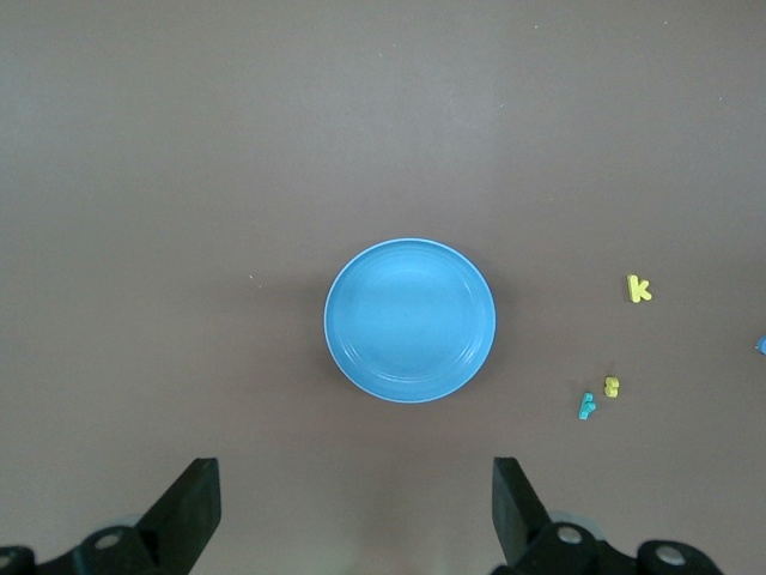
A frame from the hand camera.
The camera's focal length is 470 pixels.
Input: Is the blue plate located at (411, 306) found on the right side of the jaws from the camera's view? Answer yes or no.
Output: Yes
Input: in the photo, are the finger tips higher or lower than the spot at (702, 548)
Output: Higher
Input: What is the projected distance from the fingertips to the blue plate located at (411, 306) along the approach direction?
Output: ~0.388 m
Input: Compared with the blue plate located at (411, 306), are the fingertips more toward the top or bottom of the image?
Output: Bottom
